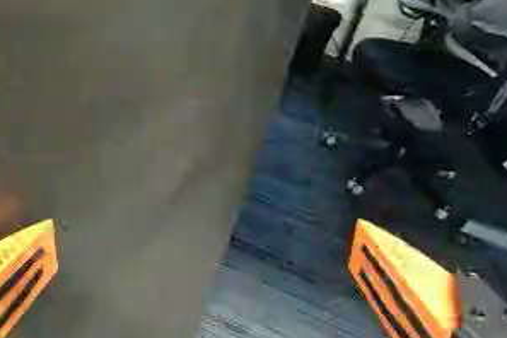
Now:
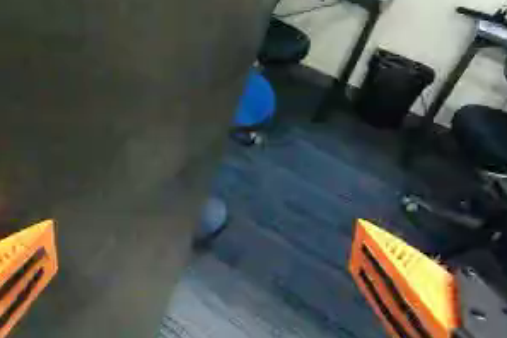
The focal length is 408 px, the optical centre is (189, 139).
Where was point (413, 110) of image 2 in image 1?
[327, 52]
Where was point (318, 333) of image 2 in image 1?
[252, 263]
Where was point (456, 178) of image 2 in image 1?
[369, 109]
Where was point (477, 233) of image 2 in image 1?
[386, 153]
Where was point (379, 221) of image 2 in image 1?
[302, 156]
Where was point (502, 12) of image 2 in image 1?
out of view
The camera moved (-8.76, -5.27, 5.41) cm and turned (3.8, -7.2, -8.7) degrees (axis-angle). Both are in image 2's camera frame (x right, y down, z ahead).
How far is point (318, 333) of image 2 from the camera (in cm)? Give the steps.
In image 1: (252, 263)
Lens distortion: small
Without the rotation = (252, 263) rotated by (-3.8, 7.2, 8.7) degrees = (285, 309)
Shift in x = 285 - 318 = -33 px
Pixels from centre = 285 - 189 = 96 px
Depth = (focal length × move right - pixels from centre × move ahead) / shift = (408 × (-8.76) - 96 × 5.41) / (-33) = (-3574.08 - 519.36) / (-33) = -4093.44 / (-33) = 124.0 cm
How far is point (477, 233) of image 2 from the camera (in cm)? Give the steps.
In image 1: (386, 153)
Lens distortion: small
Without the rotation = (386, 153) rotated by (-3.8, 7.2, 8.7) degrees = (448, 218)
Shift in x = 448 - 477 = -29 px
Pixels from centre = 448 - 189 = 259 px
Depth = (focal length × move right - pixels from centre × move ahead) / shift = (408 × (-8.76) - 259 × 5.41) / (-29) = (-3574.08 - 1401.19) / (-29) = -4975.27 / (-29) = 171.6 cm
